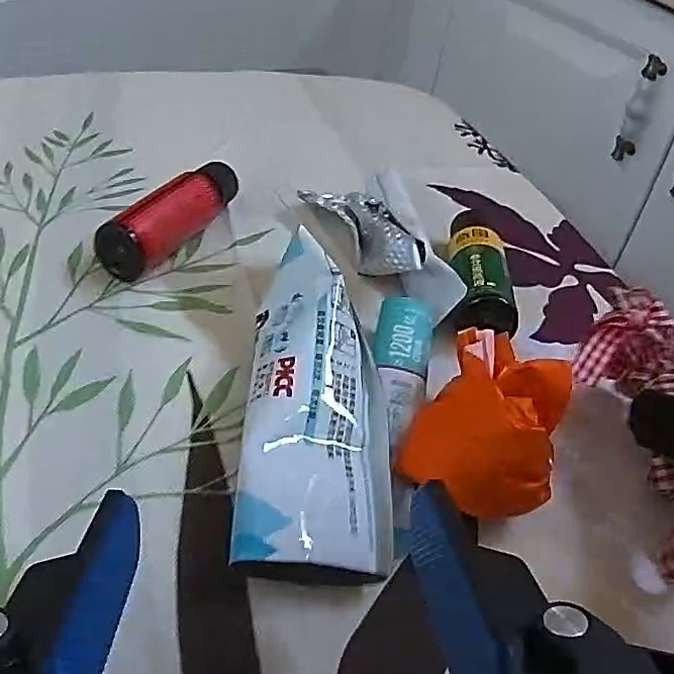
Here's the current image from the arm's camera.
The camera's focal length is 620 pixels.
- Which side should I shove the green bottle seen at (x=483, y=276) from, left or right, so it slides out of the frame across the closer side edge?
= left
- Which half of the photo could you skip when looking for the red bottle seen at (x=163, y=221), left or right?
= right
- Turned a quarter turn counterclockwise, would the white tube pouch seen at (x=316, y=418) sit above the red bottle seen at (x=163, y=221) in the picture?
= yes
- With x growing to the right, is centre_x minus the green bottle seen at (x=483, y=276)'s x greater than zero?
= no
- With a dark bar growing down from the image's top, would the red bottle seen at (x=163, y=221) stay uncovered longer than the white tube pouch seen at (x=316, y=418)?
= no
